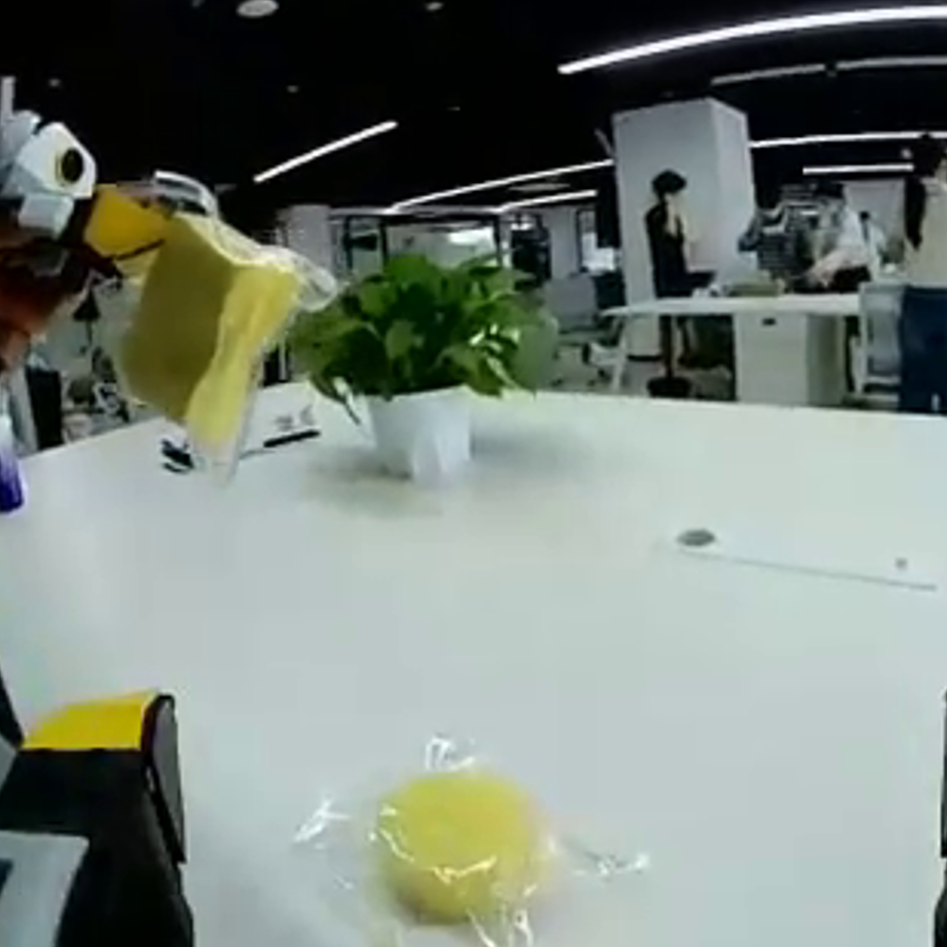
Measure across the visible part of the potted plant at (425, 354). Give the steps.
True size ≈ 27.3 cm
Edge pixels: (368, 405), (513, 277)
Size in the image = √((513 - 368)² + (405 - 277)²) = 193 px
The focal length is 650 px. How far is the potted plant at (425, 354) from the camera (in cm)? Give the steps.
Distance = focal length × true size / size in the image = 650 × 27.3 / 193 = 91.9 cm
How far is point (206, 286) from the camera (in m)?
0.235
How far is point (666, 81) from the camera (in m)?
4.731
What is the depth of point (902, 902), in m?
0.203
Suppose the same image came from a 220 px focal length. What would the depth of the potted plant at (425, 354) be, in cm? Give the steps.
Distance = focal length × true size / size in the image = 220 × 27.3 / 193 = 31.1 cm
